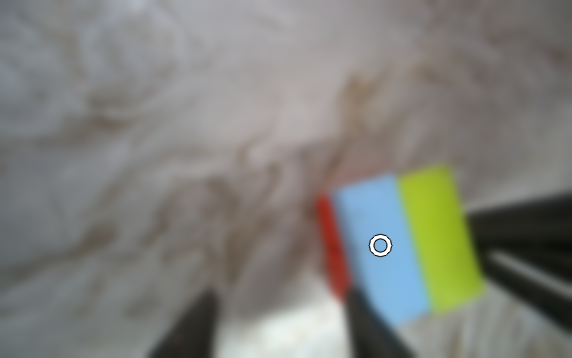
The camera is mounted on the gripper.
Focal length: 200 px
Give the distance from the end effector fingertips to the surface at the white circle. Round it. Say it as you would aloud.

Five centimetres.

